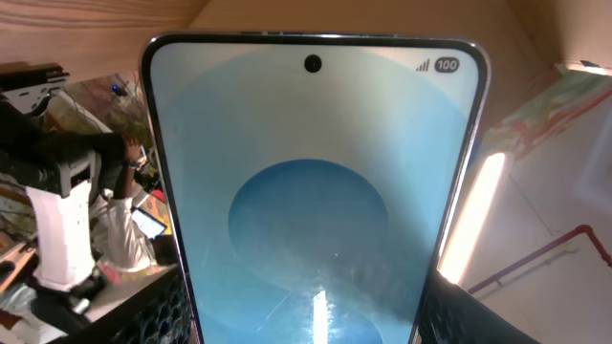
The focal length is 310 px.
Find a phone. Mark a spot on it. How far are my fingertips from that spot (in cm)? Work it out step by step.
Where the fingertips would meet: pixel (303, 282), depth: about 9.5 cm
Phone: pixel (313, 125), depth: about 6.9 cm
Forward = object depth - fingertip depth = 6.9 - 9.5 = -2.6 cm
Right of the fingertips: about 0.2 cm
Down from the fingertips: about -4.4 cm
Straight-line distance = sqrt(forward^2 + right^2 + down^2) = sqrt((-2.6)^2 + 0.2^2 + (-4.4)^2) = 5.1 cm
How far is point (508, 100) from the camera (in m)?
0.849
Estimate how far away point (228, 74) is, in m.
0.065
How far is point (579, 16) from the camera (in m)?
0.621
